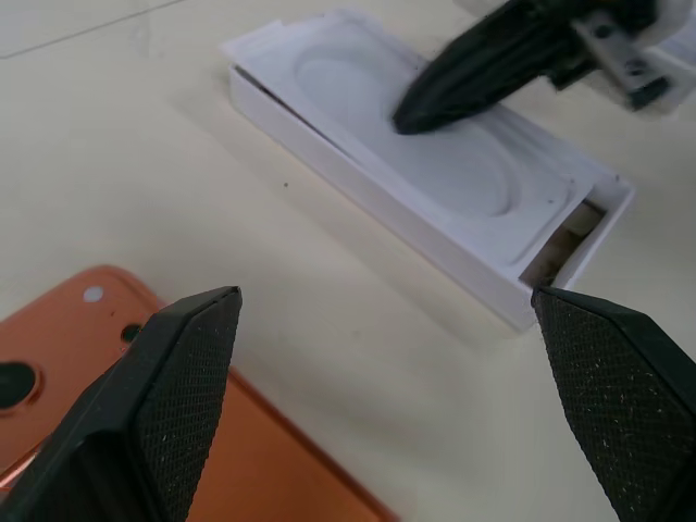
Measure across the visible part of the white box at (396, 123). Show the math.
True span ≈ 19.6 cm
Opposite edges: (266, 26), (584, 265)
Span in the image = √((584 - 266)² + (265 - 26)²) = 398 px
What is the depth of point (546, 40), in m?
0.174
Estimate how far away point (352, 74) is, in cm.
22.4
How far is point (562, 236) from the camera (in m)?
0.198
